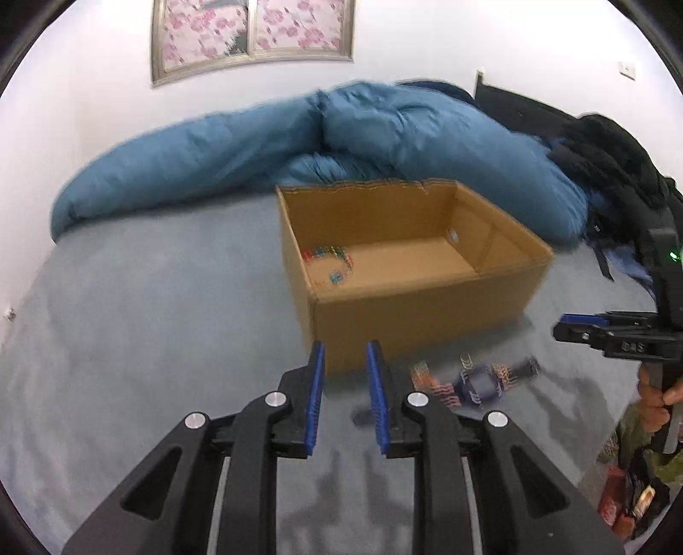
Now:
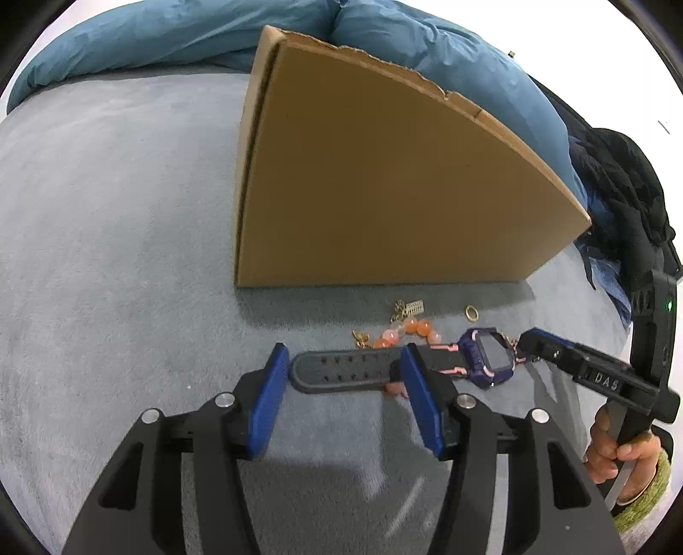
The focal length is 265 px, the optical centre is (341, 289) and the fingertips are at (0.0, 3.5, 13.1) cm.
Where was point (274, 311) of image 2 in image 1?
[339, 385]
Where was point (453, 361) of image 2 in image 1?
[449, 396]
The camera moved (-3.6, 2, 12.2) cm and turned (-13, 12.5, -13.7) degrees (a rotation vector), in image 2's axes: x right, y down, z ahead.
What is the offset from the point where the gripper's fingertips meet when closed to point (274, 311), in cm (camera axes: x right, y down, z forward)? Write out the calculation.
Same point in image 1: (339, 385)
Lens distortion: small
Without the rotation = (339, 385) rotated by (13, -12.5, 13.7) degrees = (267, 314)
Shift in x = 267 - 274 = -7 px, too small to triangulate
Estimated depth: about 12.9 cm
Right of the camera = (x - centre x) * depth / focal length = (274 - 341) * 12.9 / 265 = -3.3 cm
Down from the camera = (y - centre y) * depth / focal length = (311 - 289) * 12.9 / 265 = 1.1 cm
Offset = (right, down, depth) - fingertips = (-3.3, 1.1, 12.9) - (0.0, 3.5, 13.1) = (-3.3, -2.4, -0.2) cm
Between the fingers? no
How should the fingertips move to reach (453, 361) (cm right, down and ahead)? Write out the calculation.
Same point in image 1: (449, 396)
Lens distortion: large, but it mostly cancels out here
Without the rotation = (449, 396) rotated by (13, -12.5, 13.7) degrees = (364, 341)
Shift in x = 364 - 453 = -89 px
Pixels from centre = 364 - 341 = 23 px
Depth = (focal length * move right - pixels from centre * move ahead) / shift = (265 * (-3.6) - 23 * 12.2) / (-89) = (-954 - 280.6) / (-89) = -1234.6 / (-89) = 13.9 cm
Right of the camera: about 6.4 cm
Down from the camera: about 4.2 cm
Offset = (right, down, depth) - fingertips = (6.4, 4.2, 13.9) - (0.0, 3.5, 13.1) = (6.4, 0.7, 0.8) cm
Between the fingers? no
